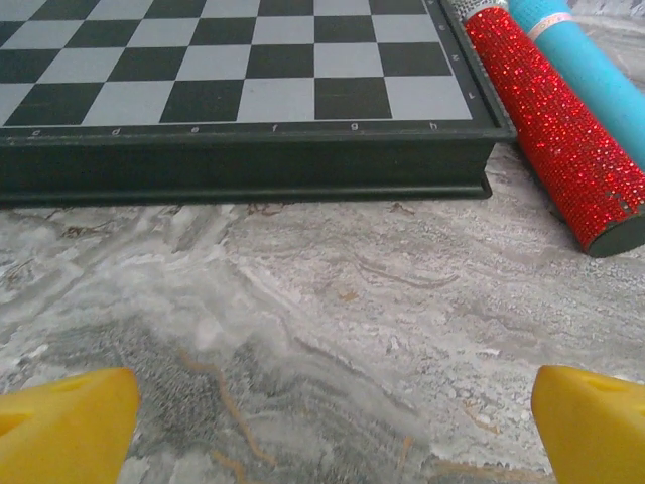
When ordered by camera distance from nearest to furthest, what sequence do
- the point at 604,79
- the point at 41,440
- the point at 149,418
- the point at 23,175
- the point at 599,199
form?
the point at 41,440, the point at 149,418, the point at 599,199, the point at 23,175, the point at 604,79

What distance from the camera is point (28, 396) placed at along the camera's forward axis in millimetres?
76

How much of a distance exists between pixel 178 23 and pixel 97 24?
0.056 meters

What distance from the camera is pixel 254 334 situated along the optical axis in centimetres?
17.7

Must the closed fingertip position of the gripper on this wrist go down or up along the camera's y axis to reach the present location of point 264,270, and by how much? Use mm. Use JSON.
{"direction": "up", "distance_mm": 21}

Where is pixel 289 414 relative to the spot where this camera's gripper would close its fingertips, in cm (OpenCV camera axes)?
(-1.6, 3.3, 6.4)

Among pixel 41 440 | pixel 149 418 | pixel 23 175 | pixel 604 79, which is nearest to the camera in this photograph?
pixel 41 440

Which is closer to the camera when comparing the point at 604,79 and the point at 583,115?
the point at 583,115

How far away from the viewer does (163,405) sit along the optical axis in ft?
0.519

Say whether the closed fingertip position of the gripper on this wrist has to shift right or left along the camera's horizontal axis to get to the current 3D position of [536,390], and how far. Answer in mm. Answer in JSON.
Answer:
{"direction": "right", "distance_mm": 48}

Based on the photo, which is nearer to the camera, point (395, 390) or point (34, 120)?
point (395, 390)

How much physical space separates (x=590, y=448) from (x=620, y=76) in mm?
259

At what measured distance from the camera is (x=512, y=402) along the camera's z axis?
159 mm

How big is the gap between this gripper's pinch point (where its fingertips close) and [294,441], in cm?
7.2

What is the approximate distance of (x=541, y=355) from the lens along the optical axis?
171 mm

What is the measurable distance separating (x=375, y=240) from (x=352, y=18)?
16.5 cm

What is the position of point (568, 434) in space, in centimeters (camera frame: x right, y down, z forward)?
(4.9, 3.9, 8.0)

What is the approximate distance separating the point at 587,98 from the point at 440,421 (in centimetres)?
21.8

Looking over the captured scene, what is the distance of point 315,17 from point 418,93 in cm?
10.9

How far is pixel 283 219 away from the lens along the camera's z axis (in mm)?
217

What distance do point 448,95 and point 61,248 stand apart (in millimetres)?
222

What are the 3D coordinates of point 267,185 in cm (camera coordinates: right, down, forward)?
(-3.3, -3.2, 21.8)

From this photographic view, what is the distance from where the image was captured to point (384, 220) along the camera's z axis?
0.709 feet

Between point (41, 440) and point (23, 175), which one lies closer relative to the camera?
point (41, 440)

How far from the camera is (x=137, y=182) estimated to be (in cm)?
21.3

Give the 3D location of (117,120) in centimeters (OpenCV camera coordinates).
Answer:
(-10.9, -6.3, 20.3)

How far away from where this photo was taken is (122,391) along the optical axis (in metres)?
0.088
